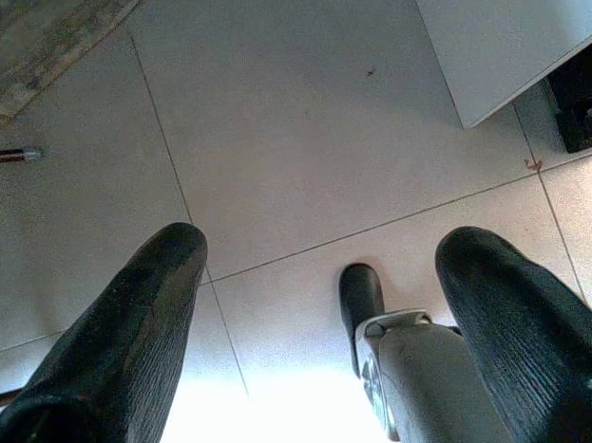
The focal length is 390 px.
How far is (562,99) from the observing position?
574 mm

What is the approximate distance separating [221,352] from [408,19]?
0.636 meters

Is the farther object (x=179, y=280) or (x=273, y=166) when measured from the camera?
(x=273, y=166)

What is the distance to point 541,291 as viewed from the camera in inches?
2.74

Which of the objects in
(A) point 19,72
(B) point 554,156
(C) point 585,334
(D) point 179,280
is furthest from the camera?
(A) point 19,72

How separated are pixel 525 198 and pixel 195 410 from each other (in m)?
0.646

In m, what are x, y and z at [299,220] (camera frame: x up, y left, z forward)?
(0.001, -0.006, 0.643)

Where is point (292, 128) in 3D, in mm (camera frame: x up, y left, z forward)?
(155, 6, 645)

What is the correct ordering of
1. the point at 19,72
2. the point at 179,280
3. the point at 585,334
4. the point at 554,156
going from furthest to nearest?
1. the point at 19,72
2. the point at 554,156
3. the point at 179,280
4. the point at 585,334

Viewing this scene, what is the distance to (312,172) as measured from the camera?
2.101ft

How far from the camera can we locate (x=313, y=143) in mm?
641

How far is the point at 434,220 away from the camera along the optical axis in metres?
0.622

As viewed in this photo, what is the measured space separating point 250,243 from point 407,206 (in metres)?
0.265

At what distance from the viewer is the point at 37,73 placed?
69.6 cm

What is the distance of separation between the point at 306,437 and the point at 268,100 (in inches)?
22.34

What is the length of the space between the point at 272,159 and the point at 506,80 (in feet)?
1.163

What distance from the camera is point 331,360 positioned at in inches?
25.03

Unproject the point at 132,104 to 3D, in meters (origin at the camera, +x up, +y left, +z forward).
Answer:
(0.205, 0.287, 0.678)

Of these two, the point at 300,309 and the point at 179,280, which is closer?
the point at 179,280

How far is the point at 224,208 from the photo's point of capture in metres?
0.655

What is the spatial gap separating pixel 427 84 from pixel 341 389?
51.9 cm

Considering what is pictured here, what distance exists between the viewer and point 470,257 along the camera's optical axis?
0.290 feet
